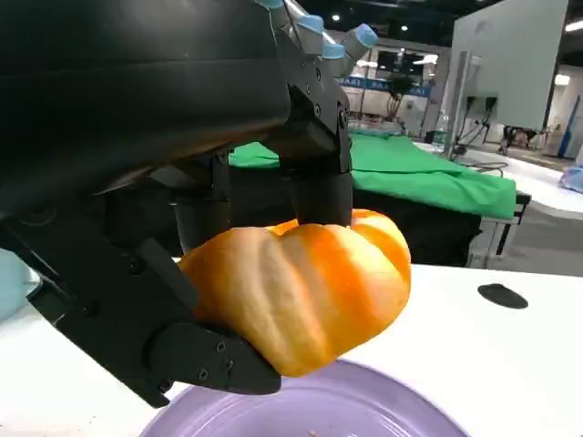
Out of the spot at pixel (566, 325) and the spot at pixel (547, 181), the one further from the camera is the spot at pixel (547, 181).
The distance between the lens and the spot at pixel (404, 330) is 359 millimetres.
Of the plate near (365, 411) and the spot at pixel (432, 67), the one in front from the camera's view is the plate near (365, 411).
In the real scene, the spot at pixel (404, 330) and the plate near (365, 411) are separated by 131 millimetres, point to point.
In the comparison between the spot at pixel (565, 114) and the spot at pixel (480, 251), the closer to the camera is the spot at pixel (480, 251).
The z-distance from the camera to the spot at pixel (531, 167) is 1242 millimetres.
